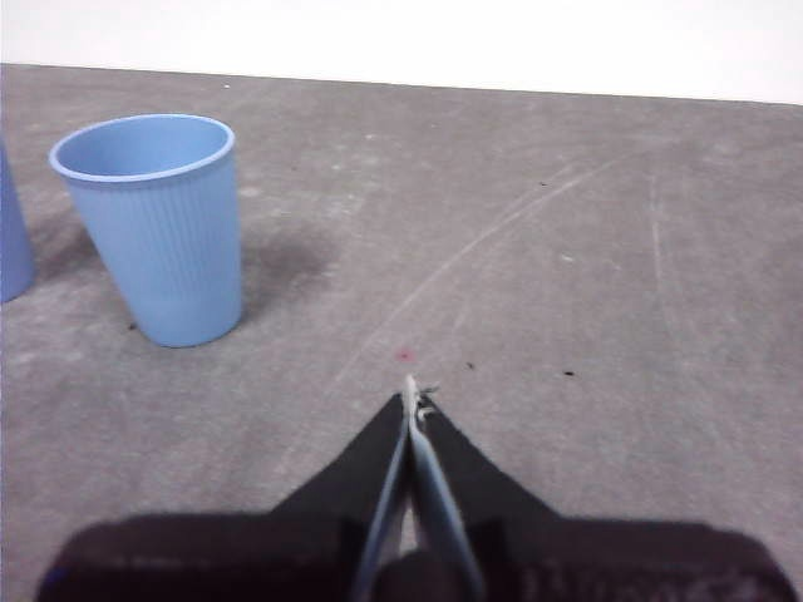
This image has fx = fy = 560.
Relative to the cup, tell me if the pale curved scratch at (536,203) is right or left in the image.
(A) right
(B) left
(A) right
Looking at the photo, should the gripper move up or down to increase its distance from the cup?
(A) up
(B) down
(B) down
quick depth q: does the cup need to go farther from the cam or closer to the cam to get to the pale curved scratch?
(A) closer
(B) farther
(B) farther
